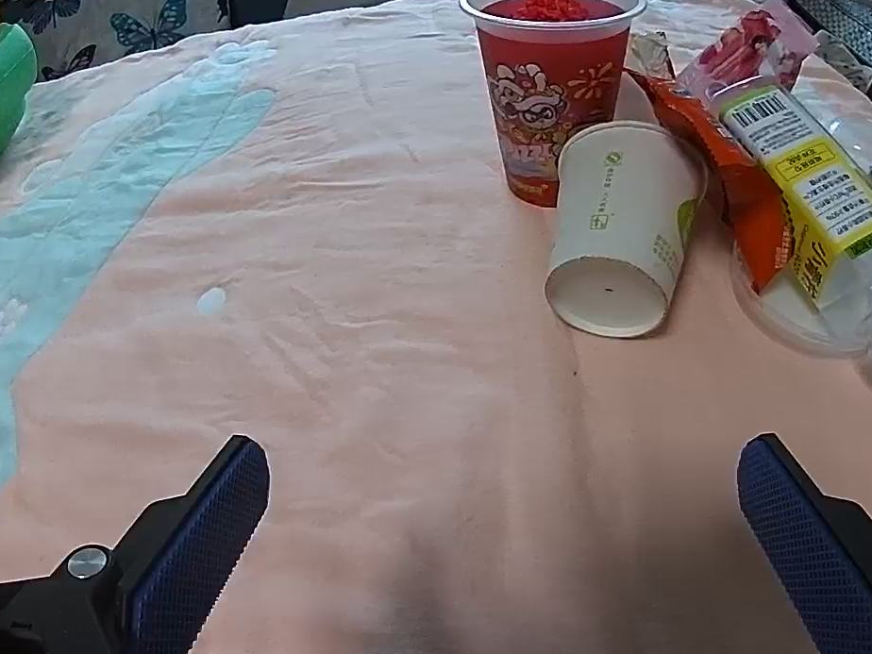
Seen from the camera, the red cup at [554, 75] lies at a depth of 10.0 in.
The true length of the white paper cup at [632, 186], not its pixel size, is 3.9 in.
From the image, the width of the white paper cup at [632, 186] is estimated at 2.2 in.
Judging by eye, the white paper cup at [632, 186] is 9.5 in from the camera.
